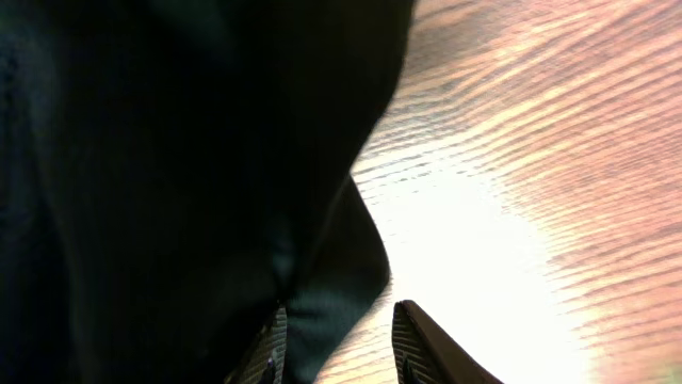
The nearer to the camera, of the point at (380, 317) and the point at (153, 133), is the point at (153, 133).
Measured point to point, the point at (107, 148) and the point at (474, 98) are 13 centimetres apart.
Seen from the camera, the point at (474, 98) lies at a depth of 12 centimetres.
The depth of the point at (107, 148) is 12 centimetres.
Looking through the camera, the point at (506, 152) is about 13 centimetres away.
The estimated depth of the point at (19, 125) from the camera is 12 centimetres.
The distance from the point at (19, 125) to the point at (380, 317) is 17 centimetres.
